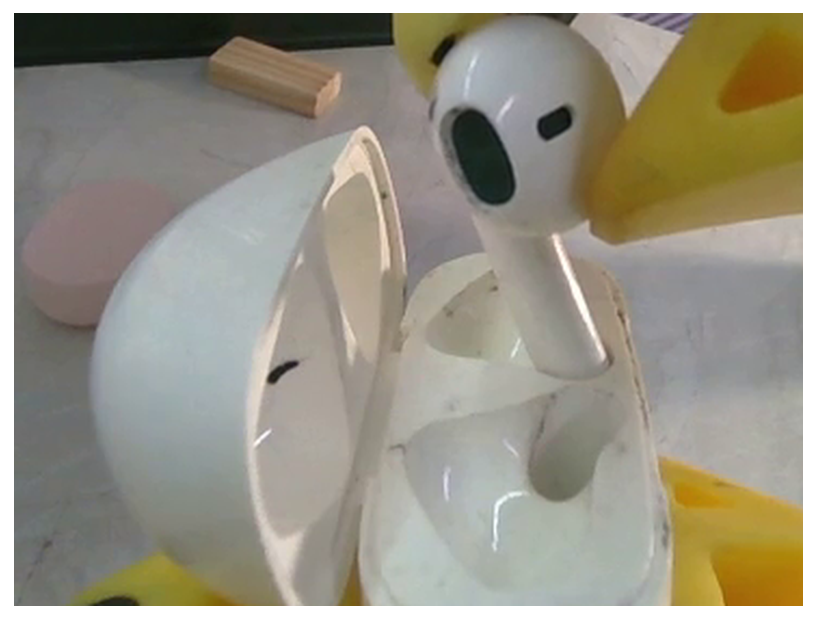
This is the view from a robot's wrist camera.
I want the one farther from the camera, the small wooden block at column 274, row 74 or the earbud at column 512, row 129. small wooden block
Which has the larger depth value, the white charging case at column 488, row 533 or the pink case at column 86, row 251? pink case
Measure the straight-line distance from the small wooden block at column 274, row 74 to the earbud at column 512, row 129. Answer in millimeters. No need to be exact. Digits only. 395
